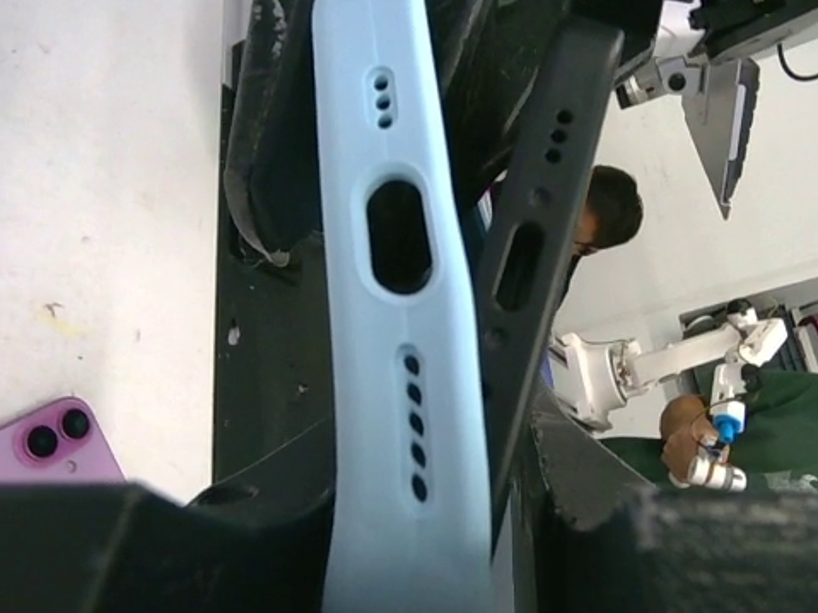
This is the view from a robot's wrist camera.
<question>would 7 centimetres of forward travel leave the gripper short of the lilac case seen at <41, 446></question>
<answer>No</answer>
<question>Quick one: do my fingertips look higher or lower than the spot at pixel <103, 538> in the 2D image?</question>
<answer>Higher</answer>
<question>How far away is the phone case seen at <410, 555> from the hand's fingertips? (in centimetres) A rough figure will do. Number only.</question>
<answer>9</answer>
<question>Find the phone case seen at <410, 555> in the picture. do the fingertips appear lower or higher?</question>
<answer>Higher</answer>
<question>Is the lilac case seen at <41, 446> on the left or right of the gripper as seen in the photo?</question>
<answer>left</answer>
